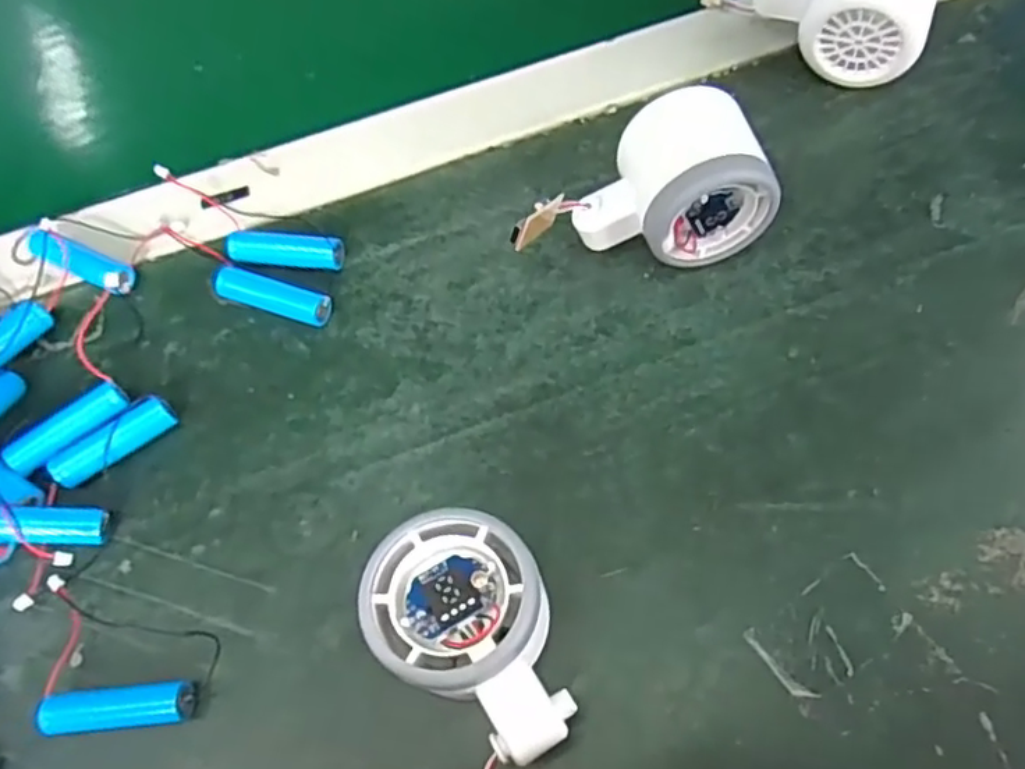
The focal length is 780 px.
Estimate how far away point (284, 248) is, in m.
0.353
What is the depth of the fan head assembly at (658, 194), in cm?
34.3
